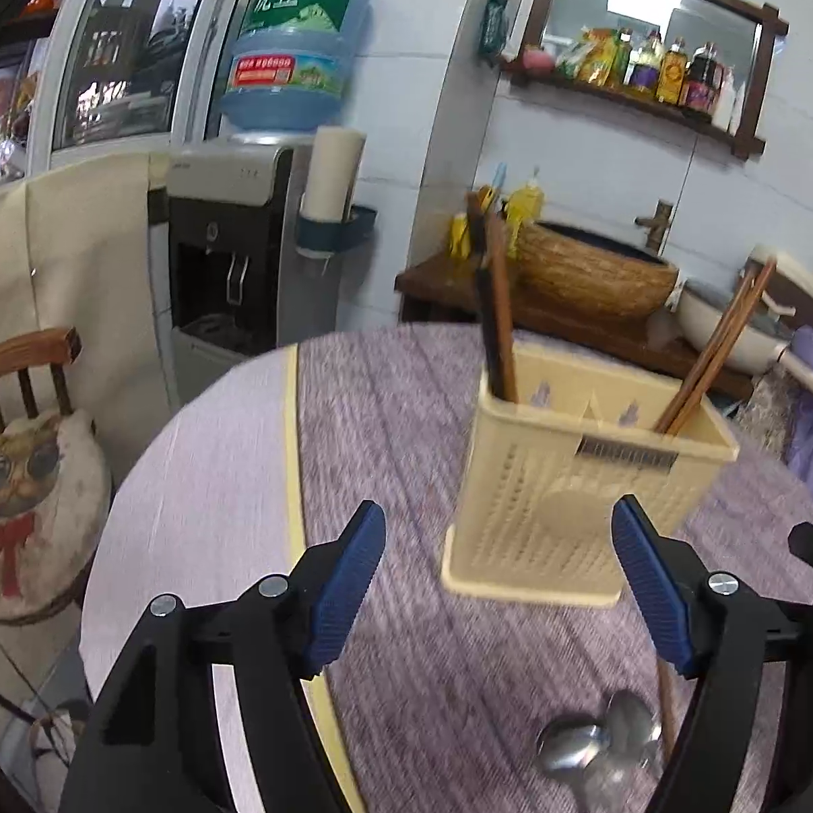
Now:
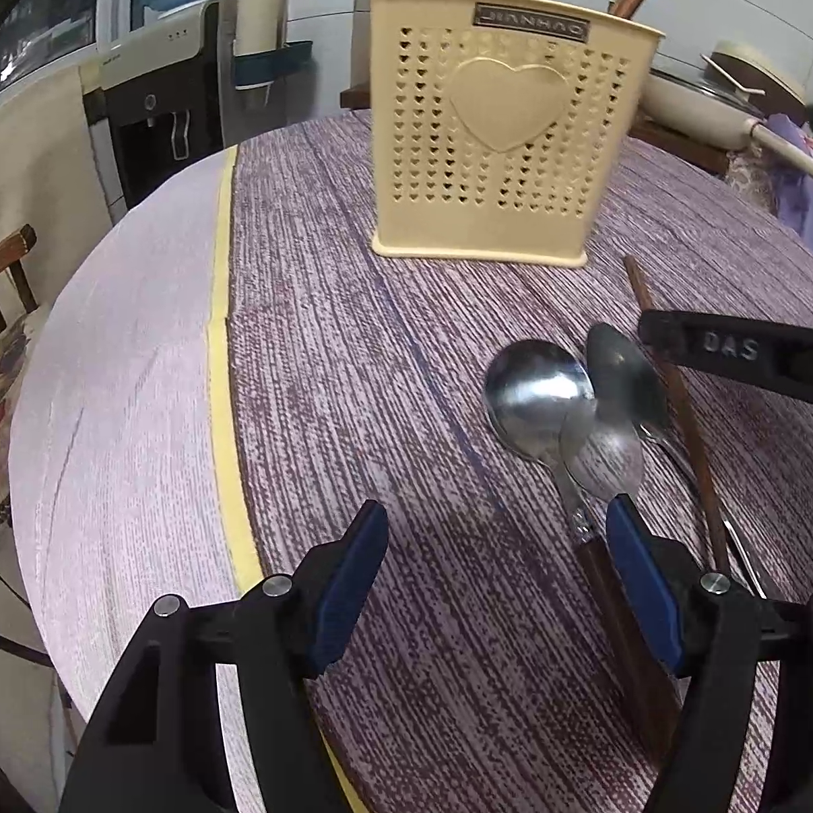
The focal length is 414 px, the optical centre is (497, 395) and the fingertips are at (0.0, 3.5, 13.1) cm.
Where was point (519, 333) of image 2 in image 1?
[560, 684]
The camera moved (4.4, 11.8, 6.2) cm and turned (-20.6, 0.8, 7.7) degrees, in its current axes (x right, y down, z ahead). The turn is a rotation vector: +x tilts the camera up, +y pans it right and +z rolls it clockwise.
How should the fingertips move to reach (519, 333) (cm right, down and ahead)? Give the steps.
In image 1: (560, 684)
Lens distortion: too large to triangulate
Estimated depth ≈ 19.9 cm
Right of the camera = (x - centre x) × depth / focal length = (519 - 497) × 19.9 / 414 = 1.1 cm
Down from the camera = (y - centre y) × depth / focal length = (333 - 395) × 19.9 / 414 = -3.0 cm
From the fingertips = (right, down, depth) - fingertips = (1.1, -3.0, 19.9) - (0.0, 3.5, 13.1) = (1.1, -6.5, 6.8) cm
Would the fingertips close on that exact spot? no
